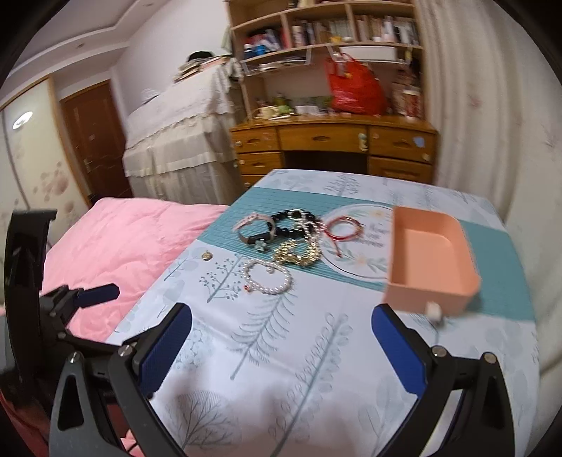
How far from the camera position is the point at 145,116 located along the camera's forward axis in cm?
151.0

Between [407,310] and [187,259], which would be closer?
[407,310]

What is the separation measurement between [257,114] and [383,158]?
95.3 cm

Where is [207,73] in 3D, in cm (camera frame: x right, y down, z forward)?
(-52.5, -118.3, 109.5)

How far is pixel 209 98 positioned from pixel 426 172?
138.5 cm

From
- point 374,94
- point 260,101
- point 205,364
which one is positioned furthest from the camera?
point 260,101

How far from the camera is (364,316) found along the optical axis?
0.241 m

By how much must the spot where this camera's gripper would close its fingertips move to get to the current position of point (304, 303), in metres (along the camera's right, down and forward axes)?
(0.028, 0.044, 0.144)

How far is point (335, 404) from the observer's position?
16.7 cm

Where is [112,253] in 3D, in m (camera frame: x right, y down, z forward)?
(-0.719, 0.047, 0.703)

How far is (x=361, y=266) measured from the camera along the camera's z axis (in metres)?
0.302

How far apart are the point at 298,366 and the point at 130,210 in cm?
123.0

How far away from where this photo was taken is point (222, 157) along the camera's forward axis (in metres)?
1.336

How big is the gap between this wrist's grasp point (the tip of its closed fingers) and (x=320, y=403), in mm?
140

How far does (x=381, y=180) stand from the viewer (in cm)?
50.0

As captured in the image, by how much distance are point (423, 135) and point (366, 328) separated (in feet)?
3.184

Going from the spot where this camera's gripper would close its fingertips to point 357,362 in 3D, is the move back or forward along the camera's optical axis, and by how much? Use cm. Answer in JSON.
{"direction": "forward", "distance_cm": 6.9}

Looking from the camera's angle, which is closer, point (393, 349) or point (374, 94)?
point (393, 349)

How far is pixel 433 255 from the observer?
28.4 cm

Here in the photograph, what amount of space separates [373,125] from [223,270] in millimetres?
943

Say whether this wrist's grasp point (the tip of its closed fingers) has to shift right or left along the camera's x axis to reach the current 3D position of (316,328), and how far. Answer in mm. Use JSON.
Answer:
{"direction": "right", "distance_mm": 41}

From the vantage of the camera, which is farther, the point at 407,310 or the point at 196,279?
the point at 196,279

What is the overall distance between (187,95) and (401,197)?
63.40 inches

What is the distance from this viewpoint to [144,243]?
0.697 meters

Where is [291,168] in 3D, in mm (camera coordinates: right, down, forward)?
(60, -450, 1257)

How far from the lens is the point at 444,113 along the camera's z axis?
58.7 cm

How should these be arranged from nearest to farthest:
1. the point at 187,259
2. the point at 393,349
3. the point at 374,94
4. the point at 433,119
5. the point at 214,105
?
1. the point at 393,349
2. the point at 187,259
3. the point at 433,119
4. the point at 374,94
5. the point at 214,105
